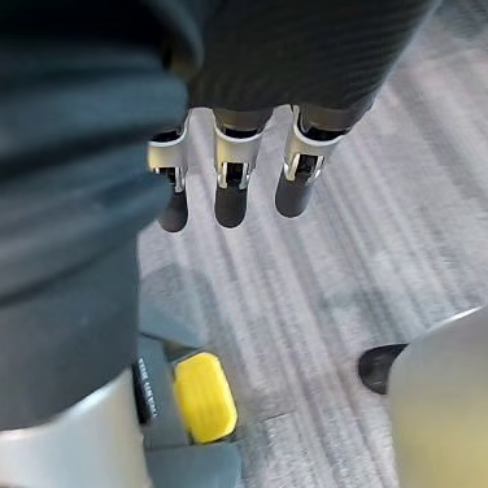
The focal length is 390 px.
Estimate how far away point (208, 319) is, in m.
0.645
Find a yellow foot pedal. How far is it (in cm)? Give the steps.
Position in the image: (217, 406)
Edges: (190, 357), (218, 439)
Size in the image = sqrt((218 - 190)^2 + (439 - 357)^2) = 87 px
Actual size: about 11.7 cm
Depth = focal length * actual size / size in the image = 390 * 11.7 / 87 = 52.4 cm
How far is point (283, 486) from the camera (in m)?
0.532
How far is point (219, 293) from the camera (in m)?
0.652
